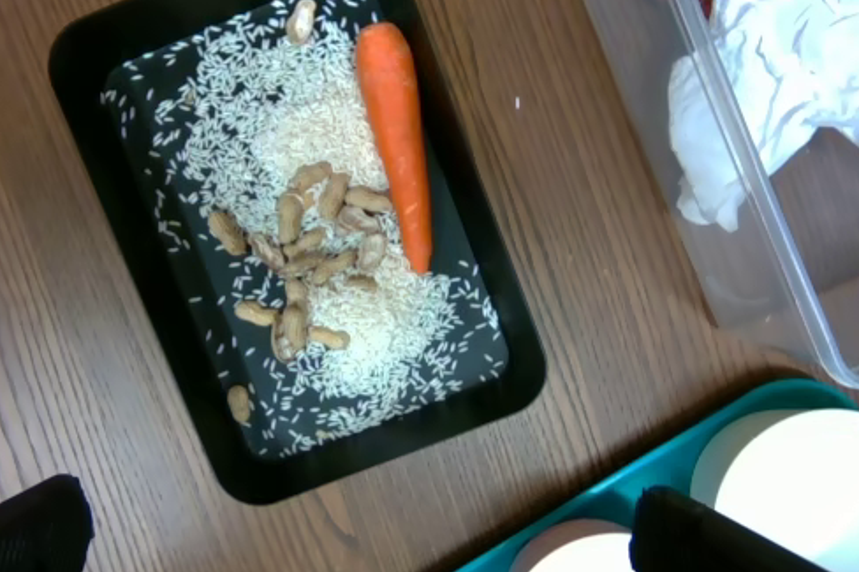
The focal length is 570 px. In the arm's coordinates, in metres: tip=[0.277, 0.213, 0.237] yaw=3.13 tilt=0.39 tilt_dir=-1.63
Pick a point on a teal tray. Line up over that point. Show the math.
Teal tray: pixel (777, 395)
Where the gripper would land: (352, 337)
Offset right in the picture ≈ 0.252 m
Offset up in the picture ≈ -0.033 m
Picture right, in the arm's axes = (cos(yaw), sin(yaw)) = (cos(3.13), sin(3.13)) = (-1.000, 0.012)
Picture up, in the arm's axes = (-sin(yaw), cos(yaw)) = (-0.012, -1.000)
Move = offset right * picture right + offset up * picture up = 0.252 * (-1.000, 0.012) + (-0.033) * (-0.012, -1.000) = (-0.252, 0.036) m
Goal = tip + move = (0.277, 0.213) + (-0.252, 0.036) = (0.025, 0.249) m
Length of the move = sqrt((-0.252)^2 + 0.036^2) = 0.255 m
Lined up already (within 0.02 m)? 0.255 >= 0.02, so no
